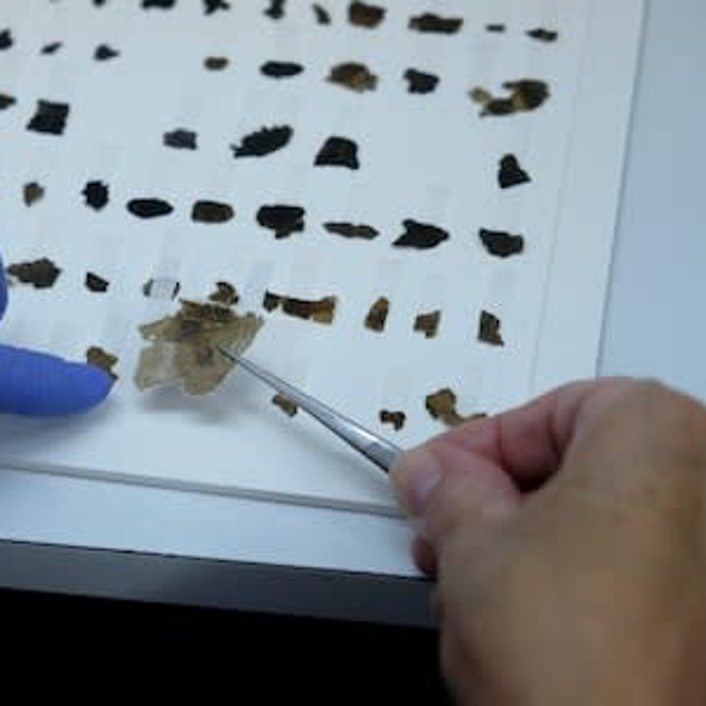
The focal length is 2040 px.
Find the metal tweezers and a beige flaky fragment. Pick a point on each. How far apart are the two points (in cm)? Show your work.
Metal tweezers: at (328, 417), depth ≈ 60.0 cm
Beige flaky fragment: at (194, 347), depth ≈ 62.7 cm
Gap across the image ≈ 4.5 cm
Depth gap = 62.7 − 60.0 = 2.7 cm
Distance = √(gap across the image² + depth gap²) = √(4.5² + 2.7²) = 5.2 cm
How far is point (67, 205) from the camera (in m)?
0.676
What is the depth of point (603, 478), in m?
0.510
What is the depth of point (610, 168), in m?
0.667
